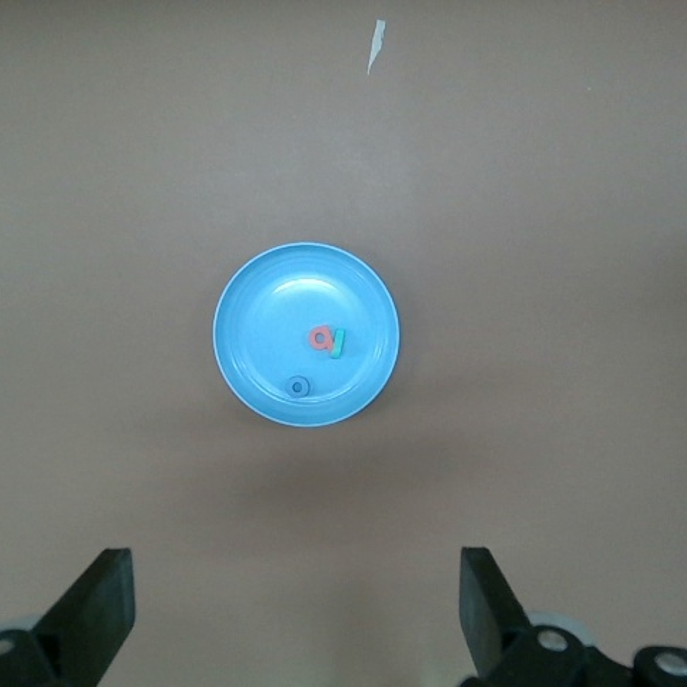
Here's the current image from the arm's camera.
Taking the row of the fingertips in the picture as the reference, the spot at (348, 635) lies below it.
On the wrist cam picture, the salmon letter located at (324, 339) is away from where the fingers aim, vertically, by 34 millimeters up.
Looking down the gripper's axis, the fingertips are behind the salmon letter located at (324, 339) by 448 millimeters.
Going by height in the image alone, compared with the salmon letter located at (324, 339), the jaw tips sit lower.
